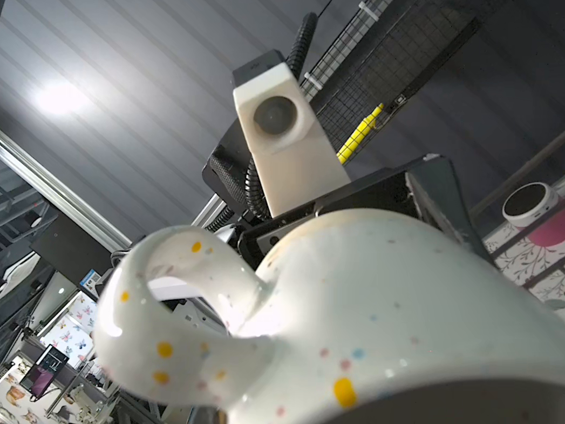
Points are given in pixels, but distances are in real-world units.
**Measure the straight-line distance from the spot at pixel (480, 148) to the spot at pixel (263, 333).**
Around 684mm, point to point.

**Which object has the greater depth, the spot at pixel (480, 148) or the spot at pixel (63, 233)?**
Looks like the spot at pixel (63, 233).

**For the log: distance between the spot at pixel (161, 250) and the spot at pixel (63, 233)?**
I'd say 929mm.

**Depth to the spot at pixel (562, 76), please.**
Its depth is about 616mm.

